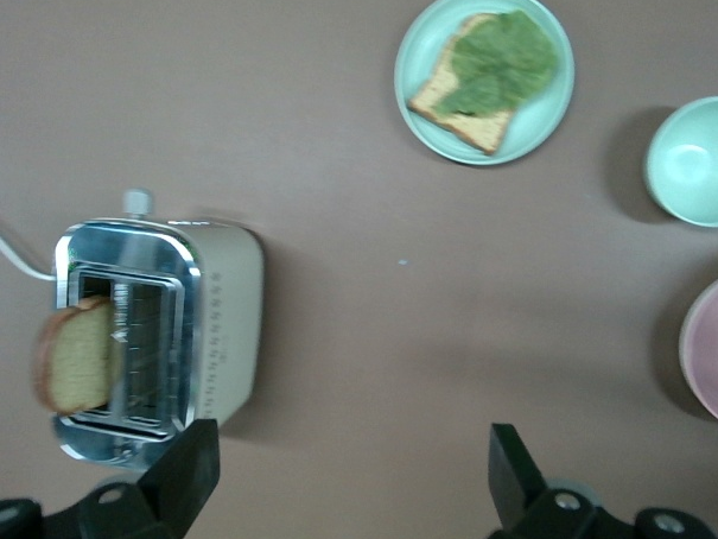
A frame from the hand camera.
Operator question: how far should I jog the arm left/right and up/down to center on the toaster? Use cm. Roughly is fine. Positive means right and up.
[-18, 3]
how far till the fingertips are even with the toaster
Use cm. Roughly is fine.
27
